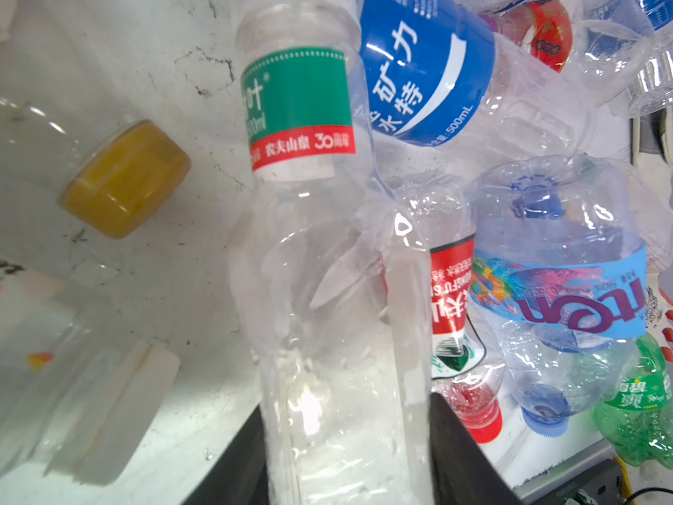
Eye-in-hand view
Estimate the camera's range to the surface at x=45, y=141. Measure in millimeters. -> 119 millimeters.
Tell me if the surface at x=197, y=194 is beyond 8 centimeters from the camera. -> Yep.
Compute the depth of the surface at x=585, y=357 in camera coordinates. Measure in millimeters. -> 173 millimeters.
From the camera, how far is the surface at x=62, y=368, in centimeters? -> 8.4 centimeters.
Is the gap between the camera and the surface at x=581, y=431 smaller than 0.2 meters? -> Nope.
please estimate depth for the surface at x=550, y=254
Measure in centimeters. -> 14.0 centimeters.
